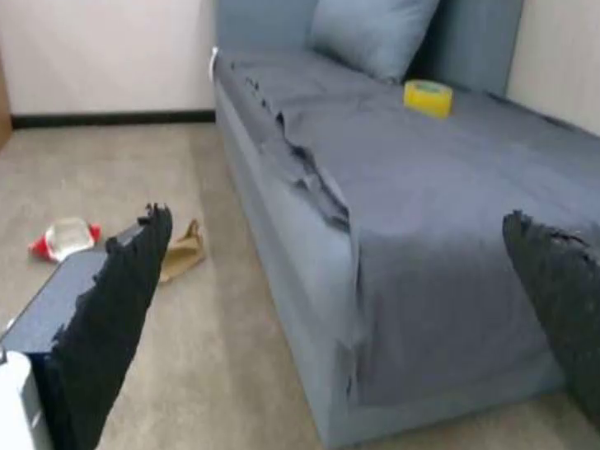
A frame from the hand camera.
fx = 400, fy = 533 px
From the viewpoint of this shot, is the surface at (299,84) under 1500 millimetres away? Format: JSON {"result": true}
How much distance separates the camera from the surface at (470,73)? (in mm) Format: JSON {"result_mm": 1185}
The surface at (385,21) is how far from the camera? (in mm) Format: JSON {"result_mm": 1192}
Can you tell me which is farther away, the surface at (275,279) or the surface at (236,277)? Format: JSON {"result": "surface at (236,277)"}
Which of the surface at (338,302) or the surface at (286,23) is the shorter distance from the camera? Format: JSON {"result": "surface at (338,302)"}
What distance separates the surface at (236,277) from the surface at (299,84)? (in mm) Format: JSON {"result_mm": 417}
